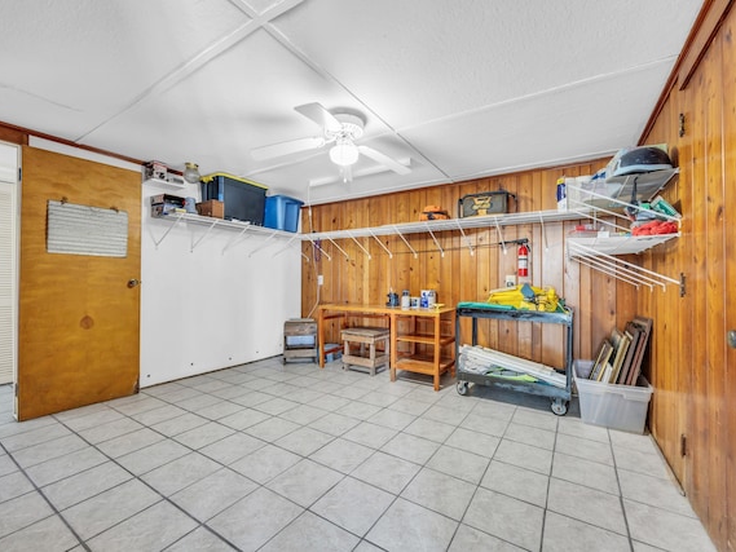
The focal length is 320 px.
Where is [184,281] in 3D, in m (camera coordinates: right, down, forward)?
(-2.08, 0.06, 3.65)

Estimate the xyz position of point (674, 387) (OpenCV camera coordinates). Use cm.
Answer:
(175, 64, 184)

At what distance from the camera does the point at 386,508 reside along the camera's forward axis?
62.5 inches

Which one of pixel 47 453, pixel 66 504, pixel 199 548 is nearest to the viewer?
pixel 199 548

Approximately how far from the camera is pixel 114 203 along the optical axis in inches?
120

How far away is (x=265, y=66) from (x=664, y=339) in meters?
2.89

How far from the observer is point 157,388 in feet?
10.9

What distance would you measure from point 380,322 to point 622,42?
355 centimetres

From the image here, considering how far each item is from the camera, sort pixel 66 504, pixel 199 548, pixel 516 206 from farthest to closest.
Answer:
pixel 516 206 > pixel 66 504 > pixel 199 548

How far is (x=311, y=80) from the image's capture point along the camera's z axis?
186 centimetres

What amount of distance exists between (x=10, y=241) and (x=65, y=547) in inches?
148

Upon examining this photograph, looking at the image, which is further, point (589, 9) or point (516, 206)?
point (516, 206)

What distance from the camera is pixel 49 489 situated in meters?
1.73

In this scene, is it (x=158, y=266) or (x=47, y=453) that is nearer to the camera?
(x=47, y=453)

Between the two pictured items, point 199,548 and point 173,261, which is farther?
point 173,261

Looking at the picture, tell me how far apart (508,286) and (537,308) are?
649mm

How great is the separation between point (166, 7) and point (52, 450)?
270cm

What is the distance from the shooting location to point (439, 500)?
164 cm

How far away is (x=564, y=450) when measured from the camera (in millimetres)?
2127

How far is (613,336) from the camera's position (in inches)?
112

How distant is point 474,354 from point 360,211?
2467mm

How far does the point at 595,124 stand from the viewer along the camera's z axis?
2.37 m

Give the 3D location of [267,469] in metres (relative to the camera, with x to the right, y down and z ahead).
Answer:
(-0.60, 1.15, 1.91)
